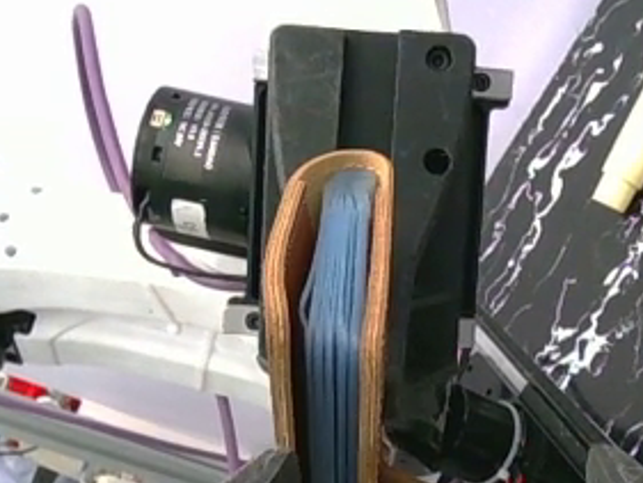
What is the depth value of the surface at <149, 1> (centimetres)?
76.2 centimetres.

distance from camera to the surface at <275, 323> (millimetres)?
143 millimetres.

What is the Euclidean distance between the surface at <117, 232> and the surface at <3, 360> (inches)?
5.3 inches.

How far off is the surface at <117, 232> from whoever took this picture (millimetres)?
454 millimetres.

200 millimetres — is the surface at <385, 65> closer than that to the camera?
No.

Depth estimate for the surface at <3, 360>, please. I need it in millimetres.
533 millimetres.

